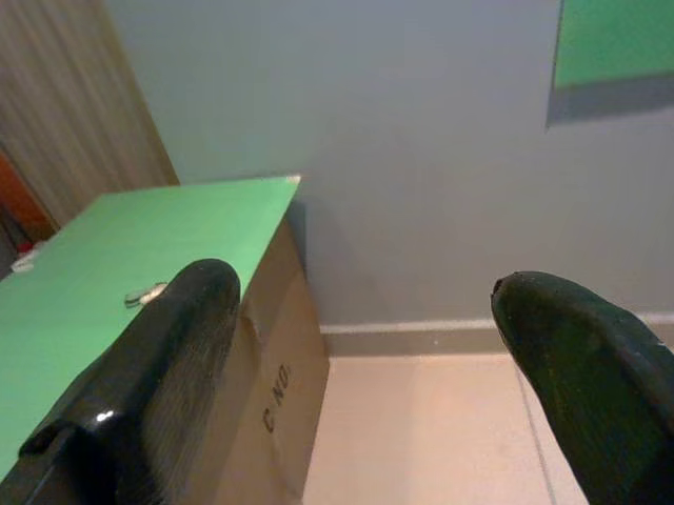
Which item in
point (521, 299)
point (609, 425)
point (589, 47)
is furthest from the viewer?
point (589, 47)

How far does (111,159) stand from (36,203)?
11.03 inches

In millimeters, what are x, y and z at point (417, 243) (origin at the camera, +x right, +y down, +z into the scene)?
(148, -17, 832)

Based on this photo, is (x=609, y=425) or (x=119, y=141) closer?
(x=609, y=425)

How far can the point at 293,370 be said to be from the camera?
2.536ft

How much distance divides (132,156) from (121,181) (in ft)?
0.262

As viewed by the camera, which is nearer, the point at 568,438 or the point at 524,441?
the point at 568,438

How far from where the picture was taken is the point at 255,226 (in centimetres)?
64.0

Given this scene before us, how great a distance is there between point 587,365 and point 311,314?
81.7cm

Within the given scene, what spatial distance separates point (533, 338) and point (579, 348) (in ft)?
0.048

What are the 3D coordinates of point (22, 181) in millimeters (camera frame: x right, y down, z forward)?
(-752, -168, 1009)

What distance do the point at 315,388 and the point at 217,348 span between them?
0.844m

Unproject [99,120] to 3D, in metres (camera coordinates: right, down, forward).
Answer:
(-0.500, -0.273, 0.885)

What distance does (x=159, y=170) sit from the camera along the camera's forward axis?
37.04 inches

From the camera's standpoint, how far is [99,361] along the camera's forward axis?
0.064 m

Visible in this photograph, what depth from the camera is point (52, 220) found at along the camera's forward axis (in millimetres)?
1074

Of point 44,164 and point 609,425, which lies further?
point 44,164

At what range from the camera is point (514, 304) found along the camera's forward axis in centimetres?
9.4

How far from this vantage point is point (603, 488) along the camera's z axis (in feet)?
0.223

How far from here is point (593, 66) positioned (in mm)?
607

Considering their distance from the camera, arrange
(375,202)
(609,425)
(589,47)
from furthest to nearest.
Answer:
(375,202) > (589,47) > (609,425)

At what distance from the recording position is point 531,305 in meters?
0.088

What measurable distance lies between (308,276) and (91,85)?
0.571 metres
